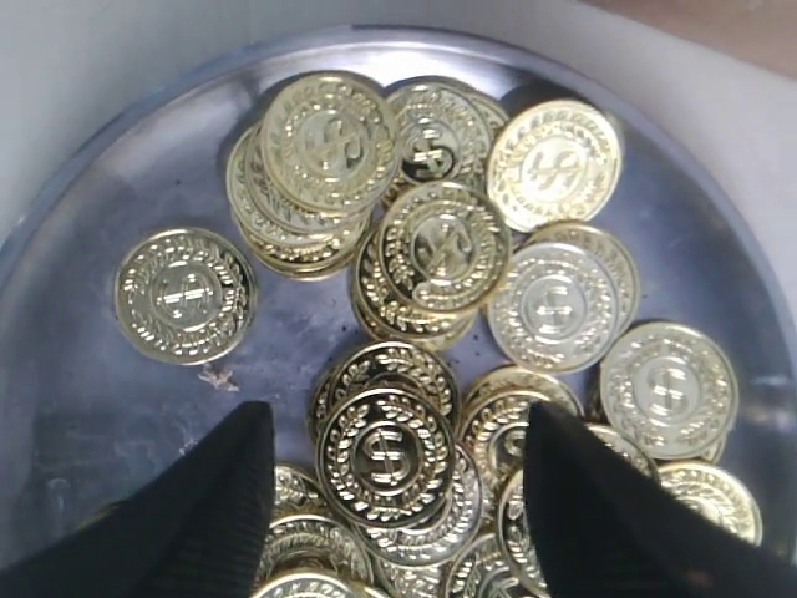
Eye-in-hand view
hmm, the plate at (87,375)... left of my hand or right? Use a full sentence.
Compared with the jaws, the plate at (87,375) is off to the left.
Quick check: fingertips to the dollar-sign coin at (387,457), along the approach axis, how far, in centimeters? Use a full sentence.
The dollar-sign coin at (387,457) lies ahead of the gripper tips, along the gripper axis, by 2.6 centimeters.
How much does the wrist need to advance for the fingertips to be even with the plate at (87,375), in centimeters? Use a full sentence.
In the gripper's forward direction, the gap from the tips to the plate at (87,375) measures 3.4 centimeters.
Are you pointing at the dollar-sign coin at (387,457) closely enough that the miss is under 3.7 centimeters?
yes
